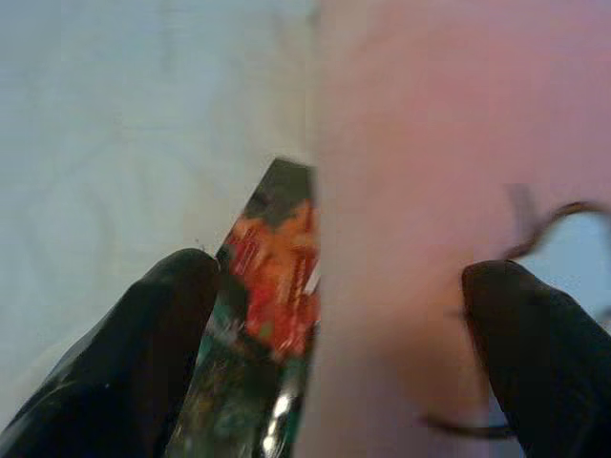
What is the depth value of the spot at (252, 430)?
about 0.180 m
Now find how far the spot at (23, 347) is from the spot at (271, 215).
about 0.149 m
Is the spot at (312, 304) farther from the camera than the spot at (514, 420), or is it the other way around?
the spot at (312, 304)
